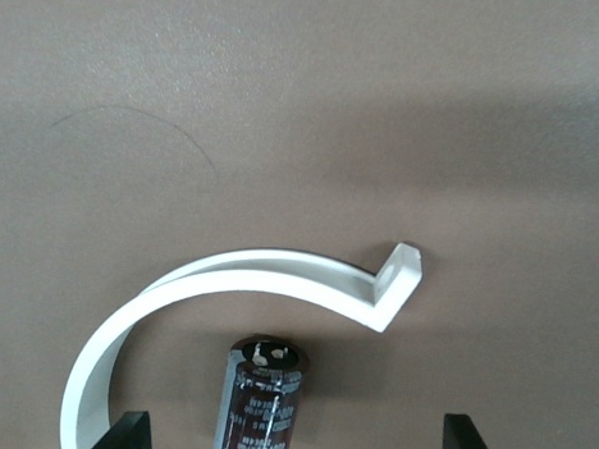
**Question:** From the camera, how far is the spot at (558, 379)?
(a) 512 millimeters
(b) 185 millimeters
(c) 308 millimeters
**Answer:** b

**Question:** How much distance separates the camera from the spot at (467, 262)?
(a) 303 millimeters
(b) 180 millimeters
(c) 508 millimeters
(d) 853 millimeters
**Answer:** b

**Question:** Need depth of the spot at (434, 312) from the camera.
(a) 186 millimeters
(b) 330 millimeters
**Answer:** a

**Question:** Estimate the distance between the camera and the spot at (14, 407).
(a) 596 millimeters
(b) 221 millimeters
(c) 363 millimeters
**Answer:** b

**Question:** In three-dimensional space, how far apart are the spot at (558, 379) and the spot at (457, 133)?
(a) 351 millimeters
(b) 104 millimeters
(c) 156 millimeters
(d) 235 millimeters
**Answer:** b

